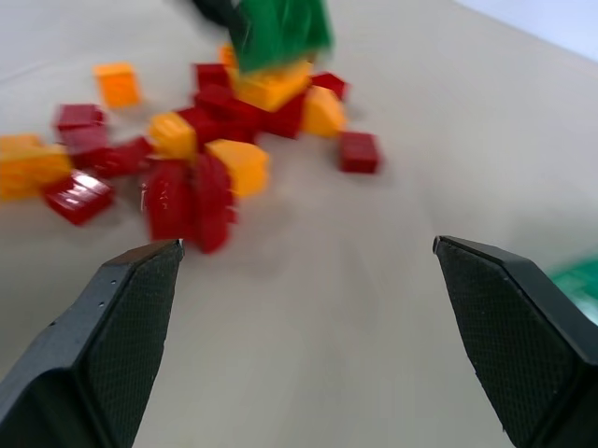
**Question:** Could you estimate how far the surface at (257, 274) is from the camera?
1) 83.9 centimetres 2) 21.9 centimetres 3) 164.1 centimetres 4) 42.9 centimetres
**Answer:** 2

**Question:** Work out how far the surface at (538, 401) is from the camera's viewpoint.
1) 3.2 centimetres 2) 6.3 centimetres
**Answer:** 2

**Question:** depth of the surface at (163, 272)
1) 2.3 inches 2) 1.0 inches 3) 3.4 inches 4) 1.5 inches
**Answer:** 3

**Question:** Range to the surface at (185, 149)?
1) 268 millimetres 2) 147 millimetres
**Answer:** 1

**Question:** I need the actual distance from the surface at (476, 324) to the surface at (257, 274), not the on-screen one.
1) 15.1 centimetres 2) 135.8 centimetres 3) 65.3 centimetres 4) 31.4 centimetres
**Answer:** 1

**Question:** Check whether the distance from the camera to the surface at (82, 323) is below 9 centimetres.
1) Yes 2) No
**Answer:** 1

